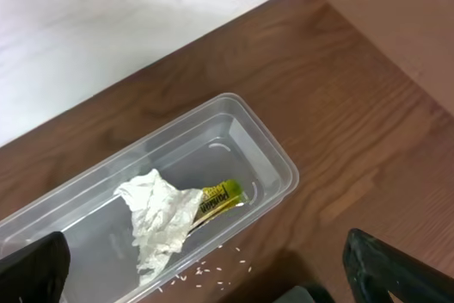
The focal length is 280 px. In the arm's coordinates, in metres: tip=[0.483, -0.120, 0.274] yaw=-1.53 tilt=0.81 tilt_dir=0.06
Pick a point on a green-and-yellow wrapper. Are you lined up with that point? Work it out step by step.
Green-and-yellow wrapper: pixel (220, 198)
Where the gripper would land if it went straight down: (205, 264)
Gap right in the image ≈ 0.020 m
Gap up in the image ≈ 0.080 m
Image right, in the arm's axes = (cos(yaw), sin(yaw)) = (cos(-1.53), sin(-1.53)) = (0.041, -0.999)
Image up, in the arm's axes = (-sin(yaw), cos(yaw)) = (0.999, 0.041)
Move = gap right × image right + gap up × image up = 0.020 × (0.041, -0.999) + 0.080 × (0.999, 0.041) = (0.081, -0.017) m
Target = tip + move = (0.483, -0.120) + (0.081, -0.017) = (0.564, -0.137) m
Distance to move = √(0.081² + (-0.017)²) = 0.083 m
Lined up (within 0.02 m)? 0.083 ≥ 0.02, so no
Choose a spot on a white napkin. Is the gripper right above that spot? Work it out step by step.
White napkin: pixel (156, 219)
Where the gripper would land if it went straight down: (205, 264)
Gap right in the image ≈ -0.058 m
Gap up in the image ≈ 0.050 m
Image right, in the arm's axes = (cos(yaw), sin(yaw)) = (cos(-1.53), sin(-1.53)) = (0.041, -0.999)
Image up, in the arm's axes = (-sin(yaw), cos(yaw)) = (0.999, 0.041)
Move = gap right × image right + gap up × image up = -0.058 × (0.041, -0.999) + 0.050 × (0.999, 0.041) = (0.048, 0.060) m
Target = tip + move = (0.483, -0.120) + (0.048, 0.060) = (0.531, -0.060) m
Distance to move = √(0.048² + 0.060²) = 0.077 m
Lined up (within 0.02 m)? 0.077 ≥ 0.02, so no
